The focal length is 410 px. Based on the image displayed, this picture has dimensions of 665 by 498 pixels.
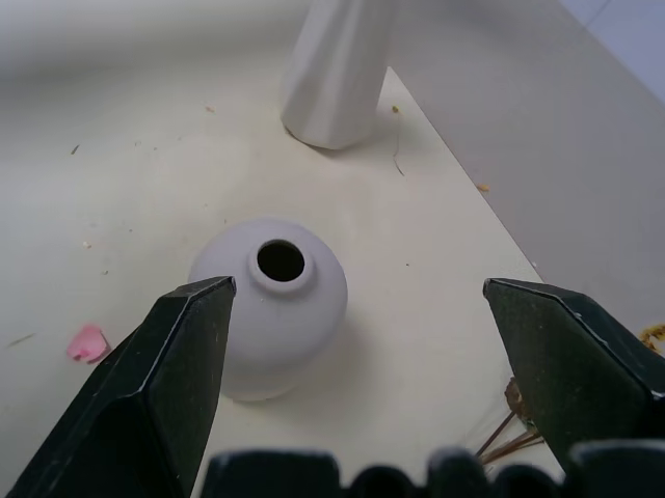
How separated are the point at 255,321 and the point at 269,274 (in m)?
0.021

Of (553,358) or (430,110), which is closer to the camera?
(553,358)

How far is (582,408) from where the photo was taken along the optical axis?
7.0cm

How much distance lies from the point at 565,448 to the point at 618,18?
71.3 centimetres

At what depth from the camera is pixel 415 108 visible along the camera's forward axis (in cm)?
42.1

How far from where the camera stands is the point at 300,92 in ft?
0.996

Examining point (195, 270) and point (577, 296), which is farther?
point (195, 270)

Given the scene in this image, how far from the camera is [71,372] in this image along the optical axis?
0.690ft

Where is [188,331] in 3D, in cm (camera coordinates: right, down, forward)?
(-2.5, 1.5, 7.2)

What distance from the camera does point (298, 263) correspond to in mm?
174

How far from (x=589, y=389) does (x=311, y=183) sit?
279 millimetres

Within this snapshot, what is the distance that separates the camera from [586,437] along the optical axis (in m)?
0.069

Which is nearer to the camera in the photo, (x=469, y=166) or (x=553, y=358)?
(x=553, y=358)

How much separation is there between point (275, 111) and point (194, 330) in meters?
0.313

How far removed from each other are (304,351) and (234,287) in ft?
0.254

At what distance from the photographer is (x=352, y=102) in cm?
29.8

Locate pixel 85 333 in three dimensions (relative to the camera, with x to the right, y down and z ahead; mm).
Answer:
(-133, 47, 221)

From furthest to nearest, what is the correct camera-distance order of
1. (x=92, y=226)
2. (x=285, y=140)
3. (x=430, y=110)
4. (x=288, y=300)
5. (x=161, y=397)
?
(x=430, y=110) → (x=285, y=140) → (x=92, y=226) → (x=288, y=300) → (x=161, y=397)

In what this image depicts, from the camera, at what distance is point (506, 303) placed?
9.3cm

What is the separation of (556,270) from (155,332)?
38.2 centimetres

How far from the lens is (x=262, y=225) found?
183mm

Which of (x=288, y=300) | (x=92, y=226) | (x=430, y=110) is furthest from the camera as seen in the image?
(x=430, y=110)

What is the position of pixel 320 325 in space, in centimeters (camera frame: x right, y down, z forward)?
(-0.3, 3.3, 17.5)
